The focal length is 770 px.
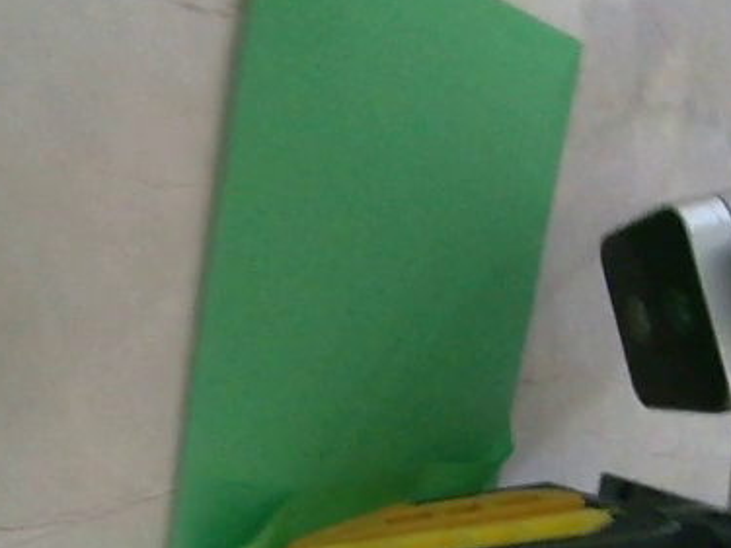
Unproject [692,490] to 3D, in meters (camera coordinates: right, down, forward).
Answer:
(0.123, 0.082, 0.294)

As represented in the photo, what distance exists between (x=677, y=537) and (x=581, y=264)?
0.09m

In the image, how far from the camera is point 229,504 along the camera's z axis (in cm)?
13.9

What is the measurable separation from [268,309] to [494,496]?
0.229 ft

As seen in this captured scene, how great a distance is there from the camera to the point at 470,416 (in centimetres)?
18.6

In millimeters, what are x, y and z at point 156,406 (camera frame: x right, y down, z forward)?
(-35, 22, 125)

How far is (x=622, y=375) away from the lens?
0.778 ft

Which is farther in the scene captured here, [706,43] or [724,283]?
[706,43]

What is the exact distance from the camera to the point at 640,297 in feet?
0.55

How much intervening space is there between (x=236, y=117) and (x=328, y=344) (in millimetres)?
48

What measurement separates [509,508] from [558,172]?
84 millimetres

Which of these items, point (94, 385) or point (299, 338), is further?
point (299, 338)

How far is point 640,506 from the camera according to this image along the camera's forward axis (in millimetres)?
145

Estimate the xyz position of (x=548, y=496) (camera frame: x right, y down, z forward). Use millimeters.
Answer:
(38, 47, 162)

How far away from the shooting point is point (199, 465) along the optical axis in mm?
133

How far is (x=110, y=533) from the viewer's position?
12.3 cm

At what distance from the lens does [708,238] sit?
14.6cm

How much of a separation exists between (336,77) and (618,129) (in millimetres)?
101

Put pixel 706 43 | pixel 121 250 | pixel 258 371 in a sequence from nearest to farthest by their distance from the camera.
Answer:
pixel 121 250
pixel 258 371
pixel 706 43

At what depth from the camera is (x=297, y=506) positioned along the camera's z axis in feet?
0.49

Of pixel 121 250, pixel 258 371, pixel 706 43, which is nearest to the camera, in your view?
pixel 121 250
